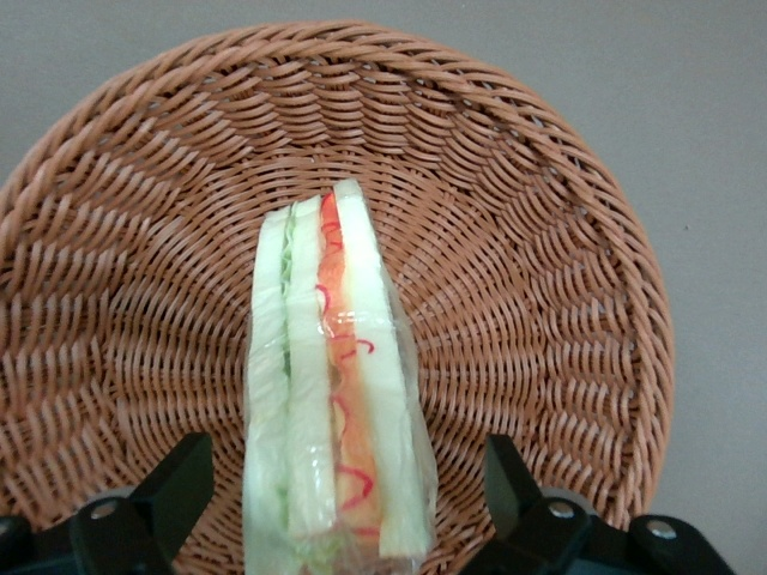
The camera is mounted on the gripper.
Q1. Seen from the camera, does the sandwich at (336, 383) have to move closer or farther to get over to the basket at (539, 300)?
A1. Farther.

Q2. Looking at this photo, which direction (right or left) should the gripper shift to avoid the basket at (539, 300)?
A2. Left.

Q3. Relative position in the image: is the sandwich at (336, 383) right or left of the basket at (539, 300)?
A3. Left.

